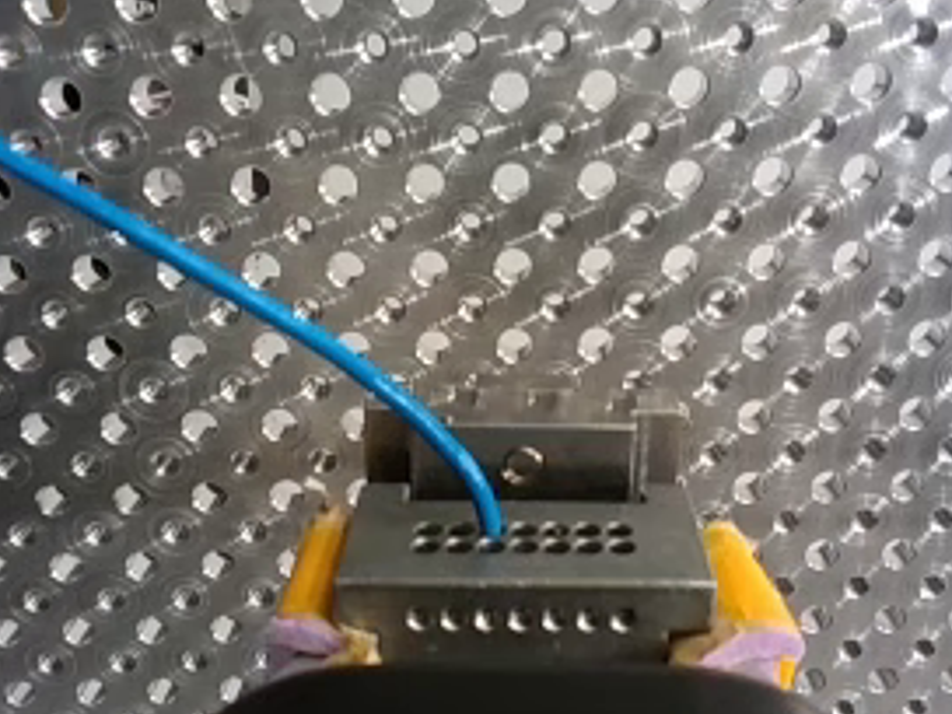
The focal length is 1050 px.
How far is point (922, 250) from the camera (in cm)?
24.9
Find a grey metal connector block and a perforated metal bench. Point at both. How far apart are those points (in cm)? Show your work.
Grey metal connector block: pixel (519, 568), depth: about 11.5 cm
Perforated metal bench: pixel (901, 264), depth: about 25.1 cm
Gap in the image plane: about 10.4 cm
Depth gap = 25.1 - 11.5 = 13.6 cm
Distance = sqrt(gap in the image plane^2 + depth gap^2) = sqrt(10.4^2 + 13.6^2) = 17.1 cm
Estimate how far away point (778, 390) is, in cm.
26.2
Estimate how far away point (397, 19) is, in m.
0.230
